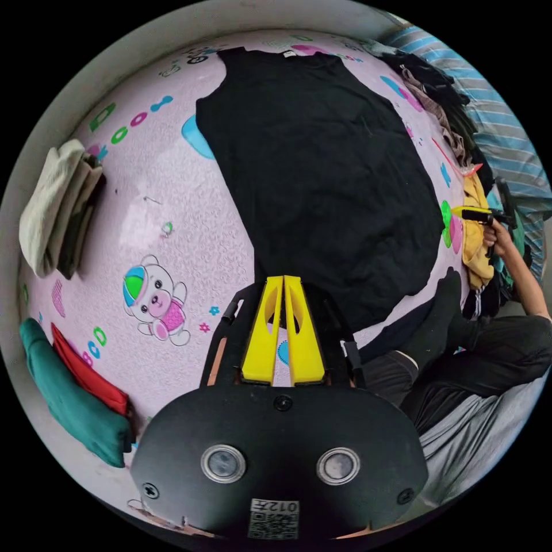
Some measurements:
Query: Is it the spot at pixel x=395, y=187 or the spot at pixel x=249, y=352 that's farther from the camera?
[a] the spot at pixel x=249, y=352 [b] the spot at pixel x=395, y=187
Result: [b] the spot at pixel x=395, y=187
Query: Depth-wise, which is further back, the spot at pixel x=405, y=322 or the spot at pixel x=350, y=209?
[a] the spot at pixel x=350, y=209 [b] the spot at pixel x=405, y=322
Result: [b] the spot at pixel x=405, y=322
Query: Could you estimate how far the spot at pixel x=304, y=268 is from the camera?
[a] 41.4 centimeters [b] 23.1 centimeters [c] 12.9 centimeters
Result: [b] 23.1 centimeters
